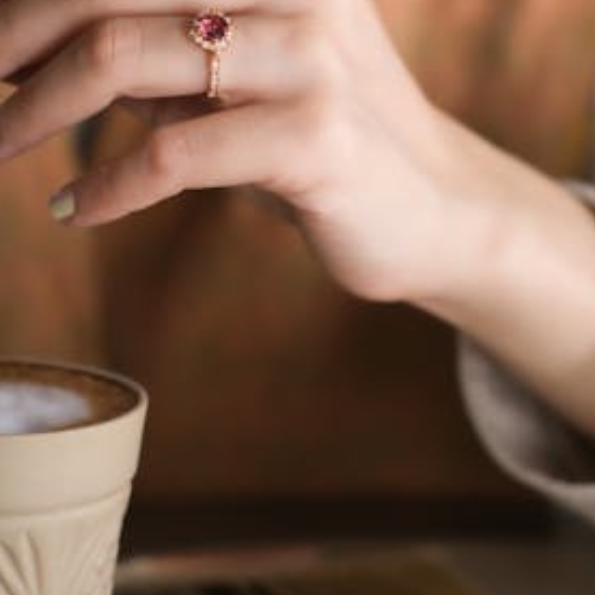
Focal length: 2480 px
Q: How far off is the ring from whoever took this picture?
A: 52.0 cm.
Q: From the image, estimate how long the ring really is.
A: Somewhere around 1.9 cm.
